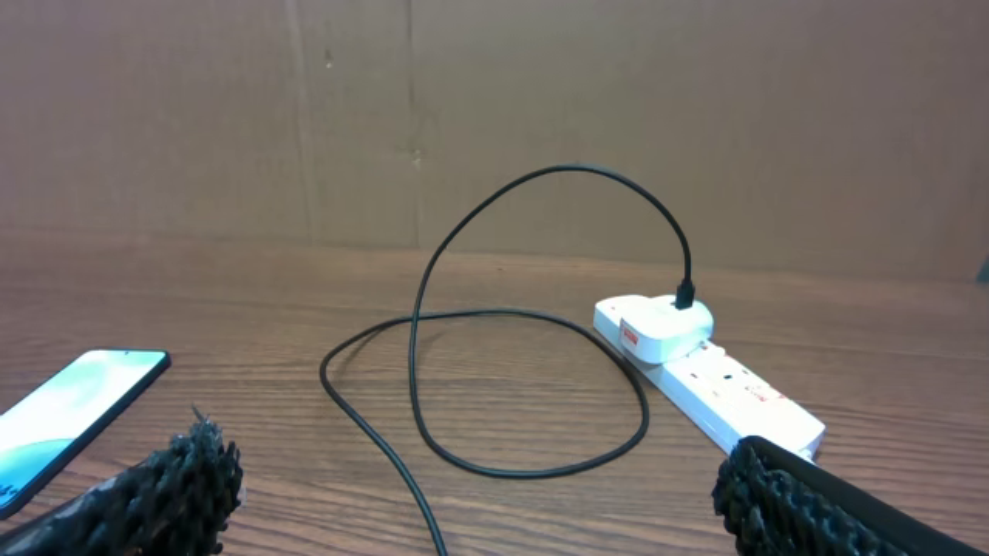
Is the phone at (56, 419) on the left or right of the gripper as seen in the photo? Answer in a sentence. To center on the phone at (56, 419), the arm must translate left.
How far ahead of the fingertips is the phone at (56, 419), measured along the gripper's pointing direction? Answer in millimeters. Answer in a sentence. Counting only the direction the gripper points, the phone at (56, 419) is ahead of the jaw tips by 202 mm.
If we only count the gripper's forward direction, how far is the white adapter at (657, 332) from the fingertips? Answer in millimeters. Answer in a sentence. Along the tool axis, the white adapter at (657, 332) sits beyond the tool tip by 254 mm.
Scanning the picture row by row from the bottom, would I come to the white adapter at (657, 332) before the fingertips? No.
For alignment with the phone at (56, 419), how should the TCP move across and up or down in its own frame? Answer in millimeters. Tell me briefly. Move 307 mm left and 166 mm down.
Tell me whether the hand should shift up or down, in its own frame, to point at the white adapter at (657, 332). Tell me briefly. The gripper should go down.
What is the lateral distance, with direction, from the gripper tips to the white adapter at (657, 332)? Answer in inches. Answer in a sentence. To be in line with the white adapter at (657, 332), the fingertips should slide 4.9 in right.
